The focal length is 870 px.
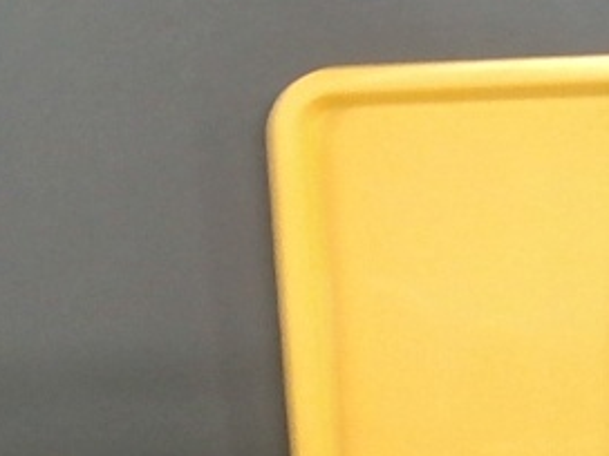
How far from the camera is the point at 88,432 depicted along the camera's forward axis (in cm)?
60.6

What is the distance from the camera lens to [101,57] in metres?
0.56

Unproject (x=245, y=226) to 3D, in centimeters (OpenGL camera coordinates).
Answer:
(-3.8, 0.0, -57.3)

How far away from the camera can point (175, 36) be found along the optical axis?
0.56 metres

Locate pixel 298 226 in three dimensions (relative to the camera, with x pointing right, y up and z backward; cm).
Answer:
(-0.3, 0.0, -54.5)

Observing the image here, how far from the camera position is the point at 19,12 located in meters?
0.56

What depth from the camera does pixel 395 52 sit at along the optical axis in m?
0.55

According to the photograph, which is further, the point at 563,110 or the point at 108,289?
the point at 108,289

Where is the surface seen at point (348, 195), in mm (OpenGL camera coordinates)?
(28, 20, -562)

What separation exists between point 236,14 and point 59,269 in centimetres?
20.3

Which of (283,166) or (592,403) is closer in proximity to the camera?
(283,166)

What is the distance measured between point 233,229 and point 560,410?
252 millimetres

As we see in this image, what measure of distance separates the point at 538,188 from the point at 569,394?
0.14m

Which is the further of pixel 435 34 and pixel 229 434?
pixel 229 434

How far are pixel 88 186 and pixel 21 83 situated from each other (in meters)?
0.07

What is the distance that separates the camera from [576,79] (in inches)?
20.52

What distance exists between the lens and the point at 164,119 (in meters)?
0.57

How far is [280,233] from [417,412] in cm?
15.7

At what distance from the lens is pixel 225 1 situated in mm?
554

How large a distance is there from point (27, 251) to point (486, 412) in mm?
328

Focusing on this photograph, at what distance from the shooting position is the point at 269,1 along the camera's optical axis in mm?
551
